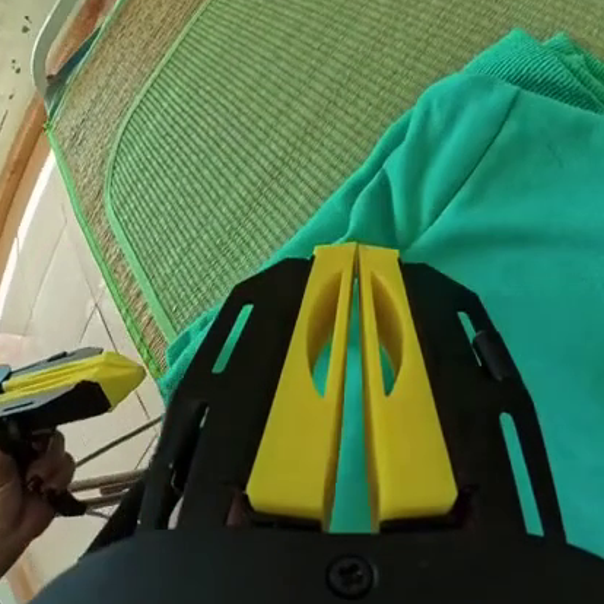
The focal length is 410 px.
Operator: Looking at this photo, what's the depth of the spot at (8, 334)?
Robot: 2.638 m
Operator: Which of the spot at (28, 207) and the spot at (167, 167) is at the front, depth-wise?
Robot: the spot at (167, 167)
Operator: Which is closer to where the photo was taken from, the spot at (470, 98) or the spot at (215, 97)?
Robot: the spot at (470, 98)
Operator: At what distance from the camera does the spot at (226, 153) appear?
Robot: 0.372 m
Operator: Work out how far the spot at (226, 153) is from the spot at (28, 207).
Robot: 2.862 m
